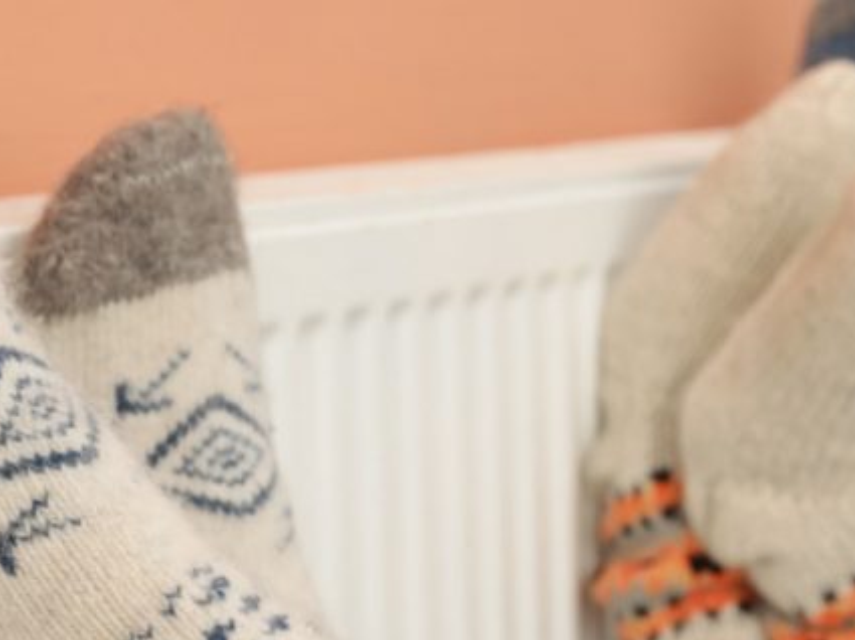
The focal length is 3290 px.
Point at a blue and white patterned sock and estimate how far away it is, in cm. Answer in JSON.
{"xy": [167, 333], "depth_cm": 107.9}
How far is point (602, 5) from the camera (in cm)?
135.3
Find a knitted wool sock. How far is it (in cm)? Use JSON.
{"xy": [77, 580], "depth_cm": 100.2}
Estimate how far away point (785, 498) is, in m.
1.245
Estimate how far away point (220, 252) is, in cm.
107.7
